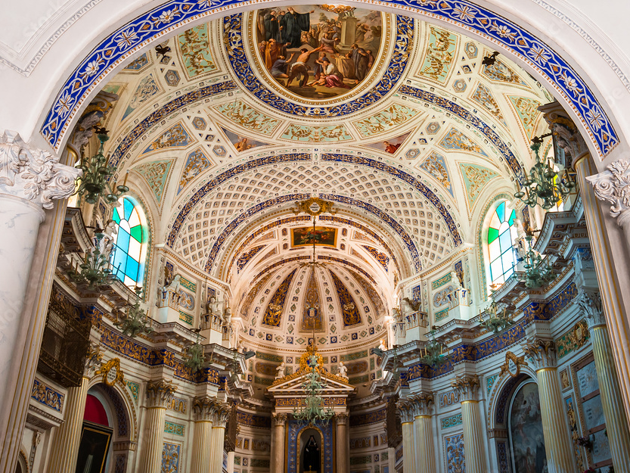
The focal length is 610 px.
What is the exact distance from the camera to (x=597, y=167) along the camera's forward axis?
8070mm

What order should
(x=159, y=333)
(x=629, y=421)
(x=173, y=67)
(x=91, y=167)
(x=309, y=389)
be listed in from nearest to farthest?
(x=629, y=421) < (x=91, y=167) < (x=173, y=67) < (x=159, y=333) < (x=309, y=389)

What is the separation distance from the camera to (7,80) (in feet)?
24.5

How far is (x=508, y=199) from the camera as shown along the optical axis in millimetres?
17384

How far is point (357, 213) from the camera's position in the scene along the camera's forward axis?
71.5 feet

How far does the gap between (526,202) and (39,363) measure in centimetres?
997

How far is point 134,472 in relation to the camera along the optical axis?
15.9 m

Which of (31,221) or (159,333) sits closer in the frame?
(31,221)

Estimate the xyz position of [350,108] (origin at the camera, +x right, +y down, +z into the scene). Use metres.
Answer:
(0.98, -3.54, 16.96)

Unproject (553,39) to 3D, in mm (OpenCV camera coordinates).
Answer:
(3324, -2744, 8539)

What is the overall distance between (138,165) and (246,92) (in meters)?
3.61

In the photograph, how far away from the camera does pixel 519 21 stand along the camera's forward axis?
8.69m

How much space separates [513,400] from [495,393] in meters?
0.50

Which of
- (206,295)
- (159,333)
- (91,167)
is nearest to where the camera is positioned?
(91,167)

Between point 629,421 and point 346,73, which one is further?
point 346,73

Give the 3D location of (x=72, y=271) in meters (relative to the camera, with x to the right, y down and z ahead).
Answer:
(-5.03, 0.72, 12.79)

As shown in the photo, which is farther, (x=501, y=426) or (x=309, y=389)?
(x=309, y=389)

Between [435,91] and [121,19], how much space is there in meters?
9.21

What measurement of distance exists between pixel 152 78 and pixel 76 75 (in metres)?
6.44

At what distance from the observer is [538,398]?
50.4 ft

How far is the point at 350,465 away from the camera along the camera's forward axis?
26169 millimetres

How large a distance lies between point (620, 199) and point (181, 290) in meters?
14.5

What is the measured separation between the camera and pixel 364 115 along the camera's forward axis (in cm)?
1717
